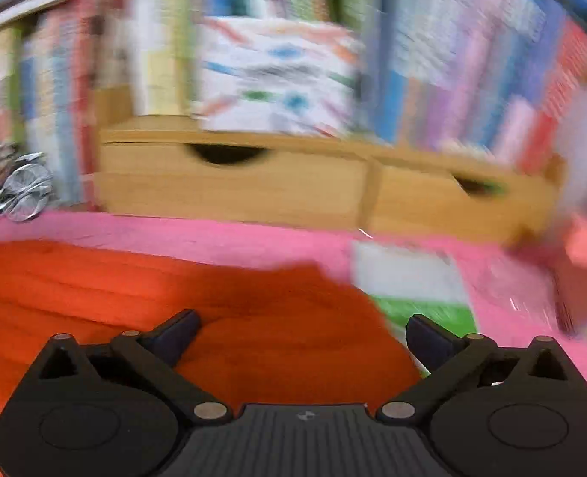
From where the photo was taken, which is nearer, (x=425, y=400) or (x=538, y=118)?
(x=425, y=400)

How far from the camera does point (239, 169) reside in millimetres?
259

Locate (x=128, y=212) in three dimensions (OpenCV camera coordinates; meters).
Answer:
(-0.156, -0.025, 0.275)

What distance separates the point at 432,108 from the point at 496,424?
10.96 inches

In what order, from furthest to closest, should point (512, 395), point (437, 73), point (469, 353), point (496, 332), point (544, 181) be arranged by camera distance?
point (544, 181) → point (437, 73) → point (496, 332) → point (469, 353) → point (512, 395)

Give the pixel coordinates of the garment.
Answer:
(171,289)

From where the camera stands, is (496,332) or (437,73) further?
(437,73)

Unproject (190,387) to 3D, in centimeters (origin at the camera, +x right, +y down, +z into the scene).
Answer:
(-2.4, 3.4, 6.6)

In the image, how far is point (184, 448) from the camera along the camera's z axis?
4.5 cm

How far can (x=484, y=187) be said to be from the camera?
0.271m

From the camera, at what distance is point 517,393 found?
0.052 metres

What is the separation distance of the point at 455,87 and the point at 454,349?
10.25 inches

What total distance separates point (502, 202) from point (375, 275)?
163 mm

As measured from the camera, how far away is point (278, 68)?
0.223m

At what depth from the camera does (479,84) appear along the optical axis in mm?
256

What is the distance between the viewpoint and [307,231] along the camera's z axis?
11.24 inches

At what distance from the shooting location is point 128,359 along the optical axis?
7.5cm

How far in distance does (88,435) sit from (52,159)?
1.181ft
